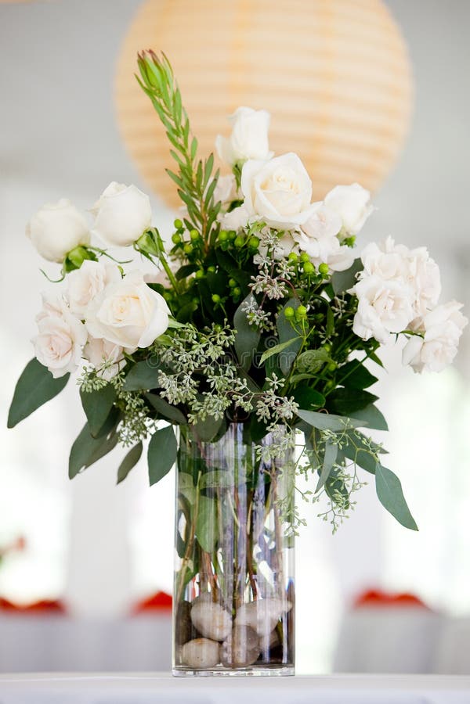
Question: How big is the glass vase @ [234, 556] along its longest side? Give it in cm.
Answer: 20.6 cm

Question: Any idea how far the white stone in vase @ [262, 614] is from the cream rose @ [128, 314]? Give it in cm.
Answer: 26.8 cm

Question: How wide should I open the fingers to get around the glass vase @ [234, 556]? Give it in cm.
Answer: 9.6 cm

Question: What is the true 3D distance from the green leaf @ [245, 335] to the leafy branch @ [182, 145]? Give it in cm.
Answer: 18.7 cm

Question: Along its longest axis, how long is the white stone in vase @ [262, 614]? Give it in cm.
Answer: 4.7 cm

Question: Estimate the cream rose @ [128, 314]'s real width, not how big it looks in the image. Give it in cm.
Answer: 6.5 cm

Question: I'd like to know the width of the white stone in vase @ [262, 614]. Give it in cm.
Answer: 3.0 cm

